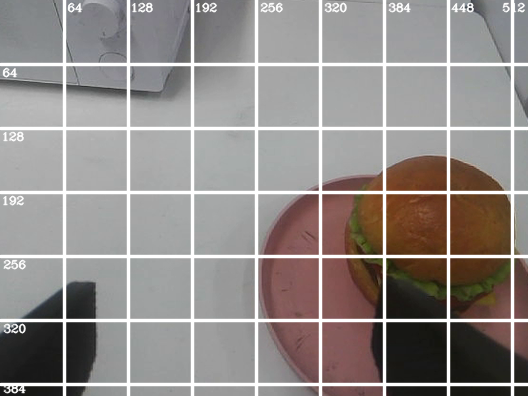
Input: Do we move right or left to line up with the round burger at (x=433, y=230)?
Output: Going by the photo, right.
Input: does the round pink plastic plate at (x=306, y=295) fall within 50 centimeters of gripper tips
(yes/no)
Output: yes
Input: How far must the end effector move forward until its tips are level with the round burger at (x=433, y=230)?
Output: Roughly 16.7 centimeters.
